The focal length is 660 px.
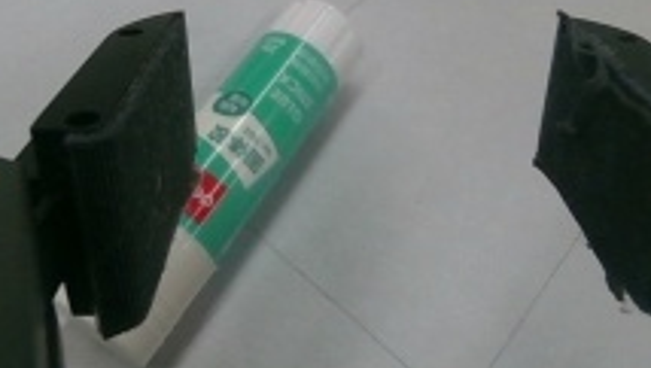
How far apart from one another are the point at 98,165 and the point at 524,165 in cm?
13.5

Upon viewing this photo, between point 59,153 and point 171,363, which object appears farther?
point 171,363

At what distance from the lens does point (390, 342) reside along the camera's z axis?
6.22 inches

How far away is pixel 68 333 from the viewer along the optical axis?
14.9 centimetres

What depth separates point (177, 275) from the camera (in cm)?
13.8

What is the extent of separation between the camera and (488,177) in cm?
18.1

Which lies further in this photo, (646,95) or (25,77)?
(25,77)

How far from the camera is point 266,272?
0.530ft

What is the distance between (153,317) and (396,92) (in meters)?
0.09

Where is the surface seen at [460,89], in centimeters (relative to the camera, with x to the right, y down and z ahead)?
(4.0, -2.8, 19.2)

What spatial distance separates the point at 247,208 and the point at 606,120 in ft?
0.27

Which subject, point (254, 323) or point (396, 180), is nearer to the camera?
point (254, 323)

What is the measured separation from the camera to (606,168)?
9.3 centimetres

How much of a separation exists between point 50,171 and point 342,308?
0.09m

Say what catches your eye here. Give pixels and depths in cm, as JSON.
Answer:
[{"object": "tube", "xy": [244, 162], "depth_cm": 14.8}]

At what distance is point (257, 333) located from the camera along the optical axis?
0.15 meters

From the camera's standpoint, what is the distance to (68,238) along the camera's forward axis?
3.18 inches

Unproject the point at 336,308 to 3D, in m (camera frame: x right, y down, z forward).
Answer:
(0.003, 0.029, 0.160)
